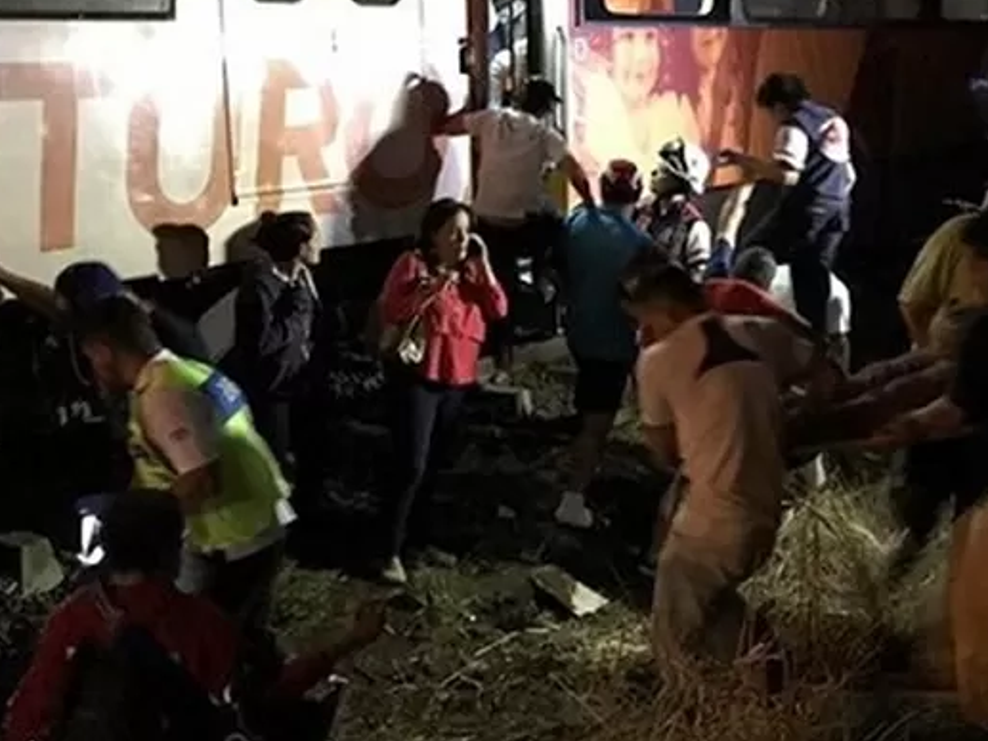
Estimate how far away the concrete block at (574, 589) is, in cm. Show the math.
Edge pixels: (531, 570), (598, 612)
Real size ≈ 26.5 cm
Apparent size = √((598 − 531)² + (612 − 570)²) = 79 px
Focal length ≈ 1730 px
Distance from the camera = focal length × real size / apparent size = 1730 × 26.5 / 79 = 580.3 cm
